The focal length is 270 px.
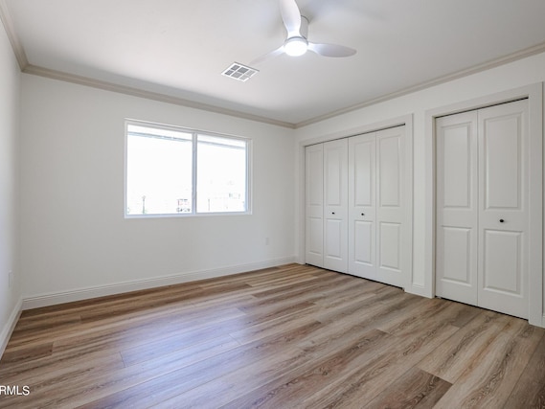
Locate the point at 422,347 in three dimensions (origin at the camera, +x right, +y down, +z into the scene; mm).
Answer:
(1171, 1114, 2161)

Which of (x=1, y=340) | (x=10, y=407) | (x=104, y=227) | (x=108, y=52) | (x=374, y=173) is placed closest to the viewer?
(x=10, y=407)

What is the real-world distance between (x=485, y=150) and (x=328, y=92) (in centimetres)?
187

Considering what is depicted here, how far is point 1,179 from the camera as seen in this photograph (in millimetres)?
2075

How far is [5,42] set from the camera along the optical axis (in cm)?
212

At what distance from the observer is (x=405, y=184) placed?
3507 mm

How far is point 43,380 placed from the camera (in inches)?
66.8

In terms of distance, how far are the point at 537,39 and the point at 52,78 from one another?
15.4ft

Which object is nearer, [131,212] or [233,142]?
[131,212]

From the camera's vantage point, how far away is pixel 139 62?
2747mm

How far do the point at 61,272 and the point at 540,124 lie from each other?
4956 millimetres

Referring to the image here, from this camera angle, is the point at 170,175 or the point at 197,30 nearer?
the point at 197,30

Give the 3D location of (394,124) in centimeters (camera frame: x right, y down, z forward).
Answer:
(159, -105, 361)

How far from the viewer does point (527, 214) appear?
266cm

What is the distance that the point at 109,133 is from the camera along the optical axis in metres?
3.24

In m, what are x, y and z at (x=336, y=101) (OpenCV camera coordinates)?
(0.90, -1.46, 3.88)

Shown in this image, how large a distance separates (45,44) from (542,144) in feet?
14.8

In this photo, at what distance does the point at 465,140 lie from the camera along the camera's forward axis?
3.05 meters

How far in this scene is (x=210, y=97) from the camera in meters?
3.70

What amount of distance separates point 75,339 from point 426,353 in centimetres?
277

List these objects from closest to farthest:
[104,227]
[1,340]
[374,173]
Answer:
[1,340] < [104,227] < [374,173]

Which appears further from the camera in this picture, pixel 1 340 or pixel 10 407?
pixel 1 340

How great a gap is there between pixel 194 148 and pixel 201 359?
2847mm
